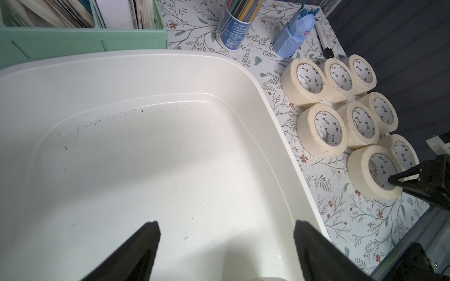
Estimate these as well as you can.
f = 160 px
To bring the tool in line with the shallow cream-white plastic storage tub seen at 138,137, nudge it left.
Projected onto the approach axis, the distance from the fingertips to the shallow cream-white plastic storage tub comes to 6 inches.
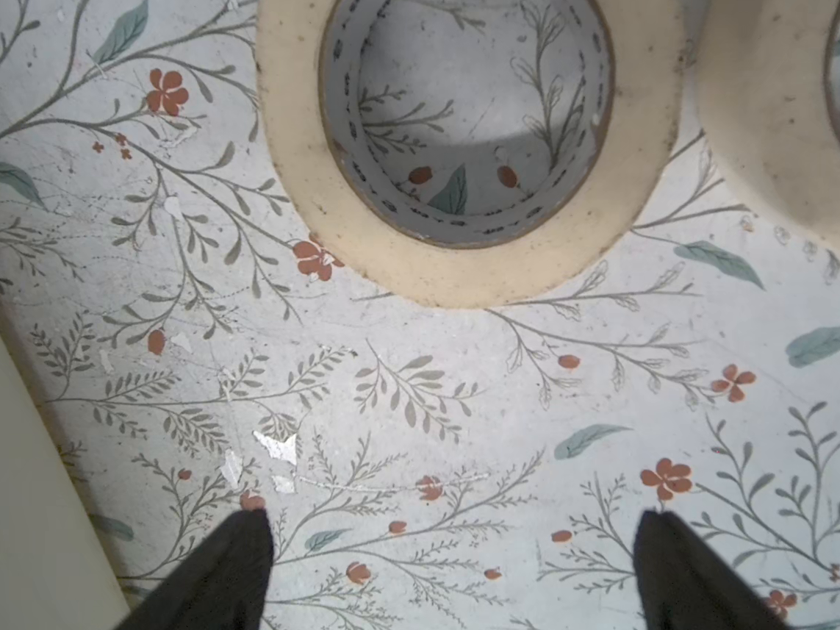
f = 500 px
Projected onto the approach axis, the distance from the fingertips to the cream-beige masking-tape roll seen at 472,33 comes to 5 inches.
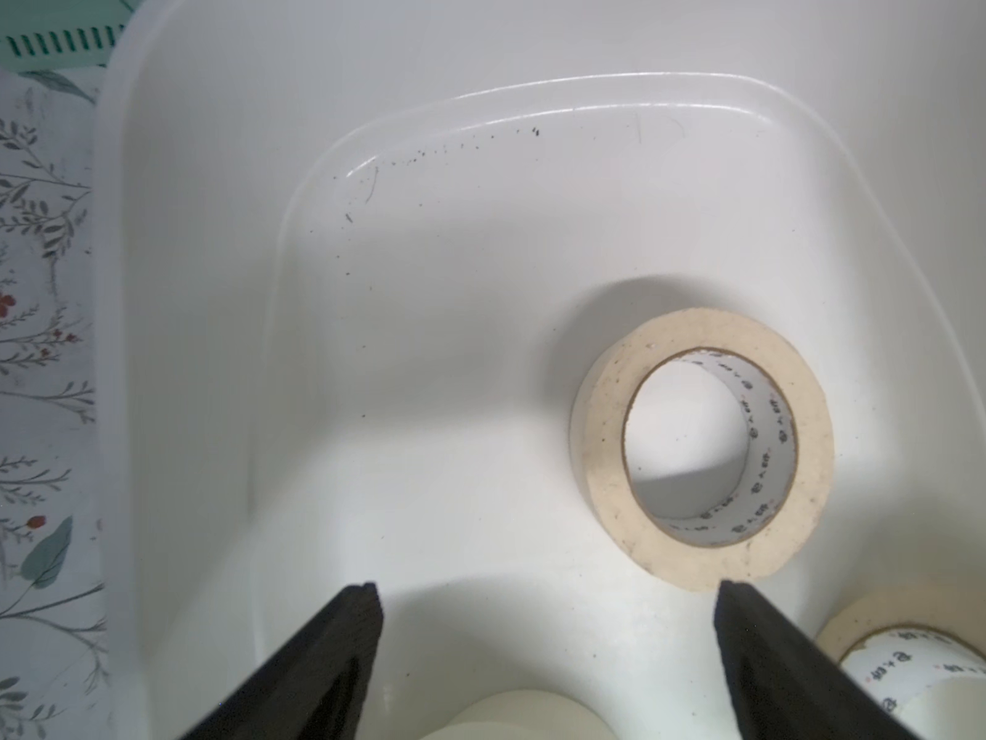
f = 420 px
Projected onto the approach axis, the distance from the fingertips to the roll seen at 737,541 comes to 2 inches.
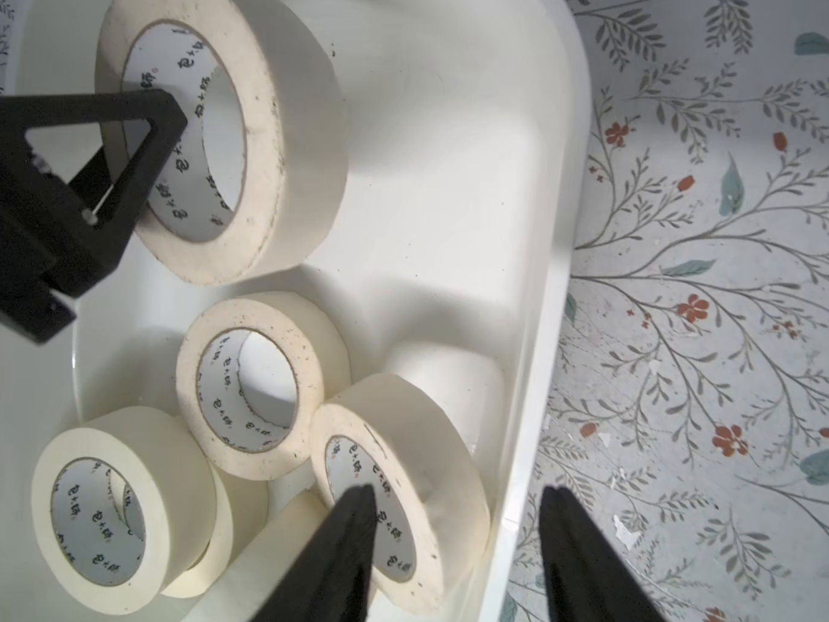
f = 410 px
Projected onto the approach axis, the distance from the fingertips to the on-edge roll seen at 113,565 comes to 4 inches.
